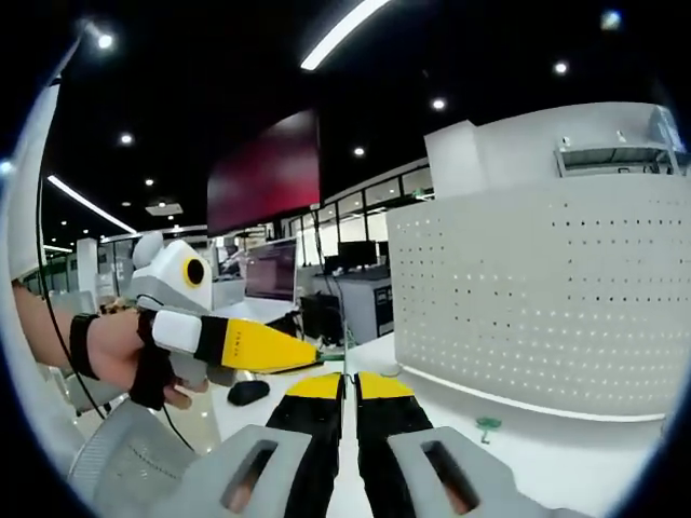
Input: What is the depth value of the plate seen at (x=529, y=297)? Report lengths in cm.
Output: 26.3 centimetres
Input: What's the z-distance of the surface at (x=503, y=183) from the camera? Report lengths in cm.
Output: 212.1 centimetres
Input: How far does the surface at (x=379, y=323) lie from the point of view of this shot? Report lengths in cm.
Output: 234.2 centimetres
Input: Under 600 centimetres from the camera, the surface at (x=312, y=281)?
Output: yes
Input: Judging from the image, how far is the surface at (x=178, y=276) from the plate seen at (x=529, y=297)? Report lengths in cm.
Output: 42.8 centimetres
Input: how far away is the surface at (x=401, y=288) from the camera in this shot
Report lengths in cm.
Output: 48.9 centimetres
